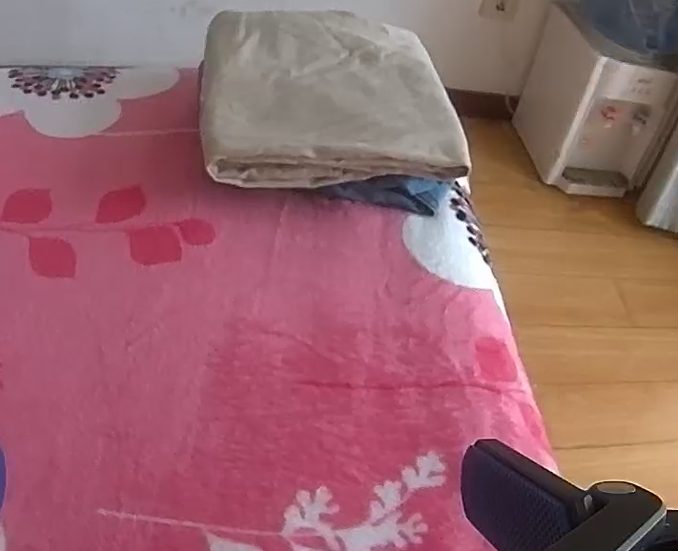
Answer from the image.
lens-to-pixel [397, 67] distance (inches) = 27.1
depth to pixel [528, 117] (inches) = 63.5
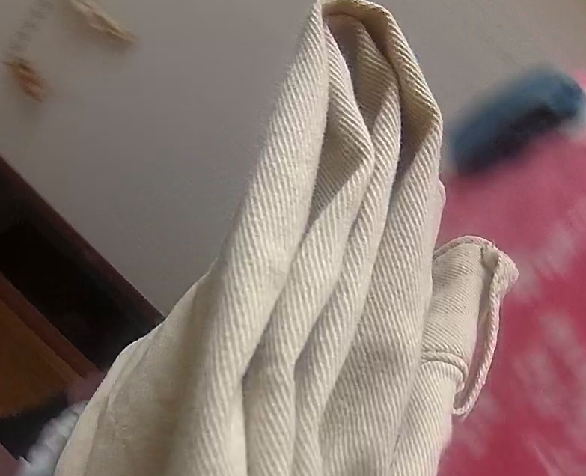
lens-to-pixel [23, 292] distance (inches) = 100.2
depth to pixel [3, 355] (inches) = 89.9
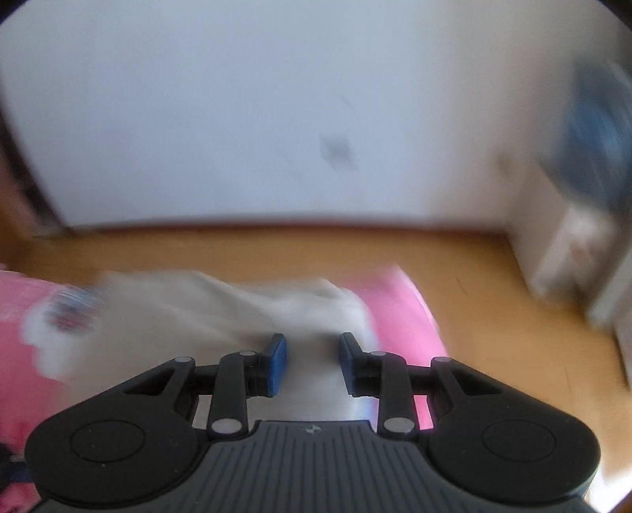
lens-to-pixel [552, 223] distance (inches) = 27.3
depth to pixel [208, 119] (inches) = 29.6
